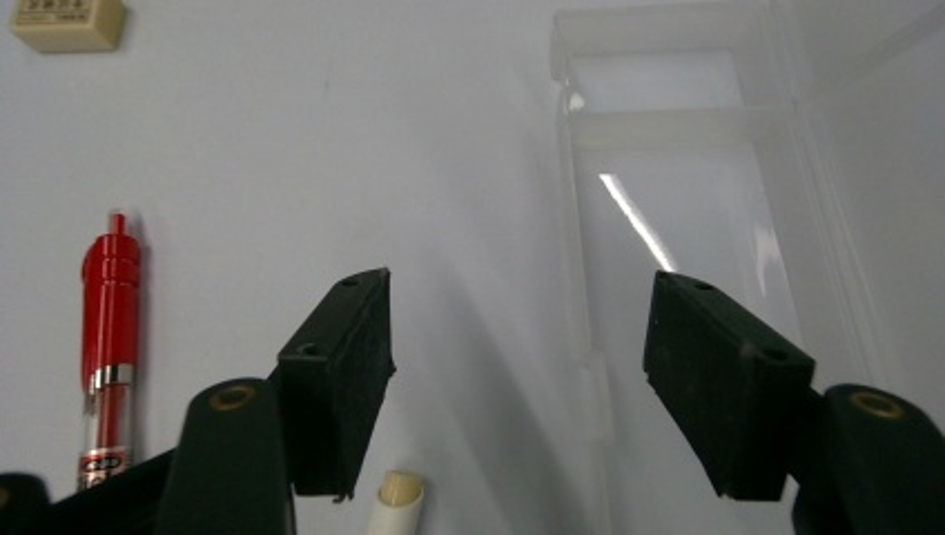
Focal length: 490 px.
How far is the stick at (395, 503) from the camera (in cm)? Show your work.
Real size ≈ 1.2 cm
Edges: (376, 499), (420, 510)
Apparent size = √((420 - 376)² + (510 - 499)²) = 45 px
Distance = focal length × real size / apparent size = 490 × 1.2 / 45 = 13.1 cm
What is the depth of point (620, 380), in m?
0.142
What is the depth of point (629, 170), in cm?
16.4
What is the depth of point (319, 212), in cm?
16.4
